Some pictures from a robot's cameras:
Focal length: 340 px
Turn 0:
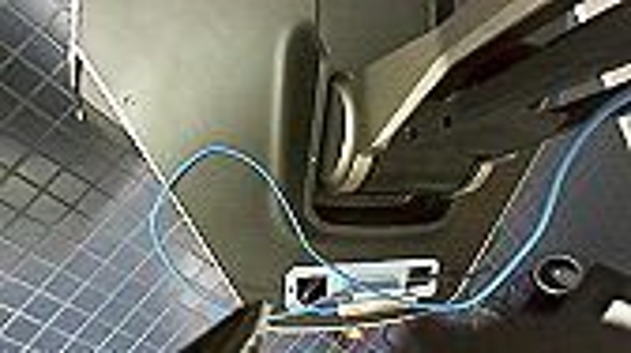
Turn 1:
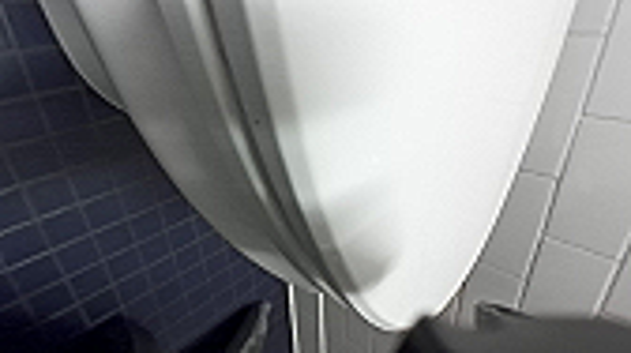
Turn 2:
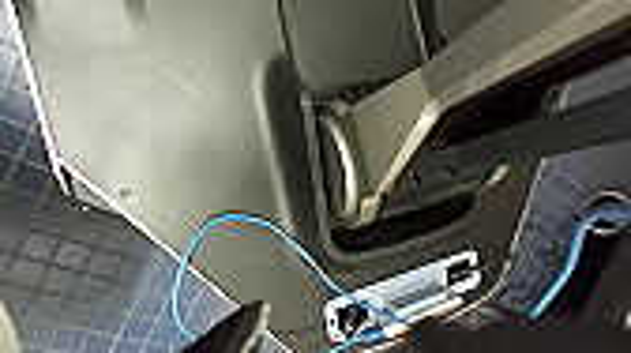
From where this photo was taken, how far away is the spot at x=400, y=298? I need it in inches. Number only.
16.0
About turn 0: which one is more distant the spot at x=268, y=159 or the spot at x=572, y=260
spot at x=572, y=260
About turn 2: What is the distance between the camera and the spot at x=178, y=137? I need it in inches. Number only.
12.6
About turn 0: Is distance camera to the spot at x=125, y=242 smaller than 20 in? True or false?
false
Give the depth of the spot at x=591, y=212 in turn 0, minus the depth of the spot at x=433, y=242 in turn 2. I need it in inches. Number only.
27.8
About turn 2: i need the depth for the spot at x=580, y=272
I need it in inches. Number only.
41.6
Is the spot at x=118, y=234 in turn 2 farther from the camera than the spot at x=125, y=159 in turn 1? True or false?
true
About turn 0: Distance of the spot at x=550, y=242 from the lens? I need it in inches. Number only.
42.8
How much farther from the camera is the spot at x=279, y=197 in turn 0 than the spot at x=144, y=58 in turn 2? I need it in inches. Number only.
2.7
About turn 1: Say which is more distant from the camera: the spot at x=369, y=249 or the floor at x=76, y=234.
floor at x=76, y=234
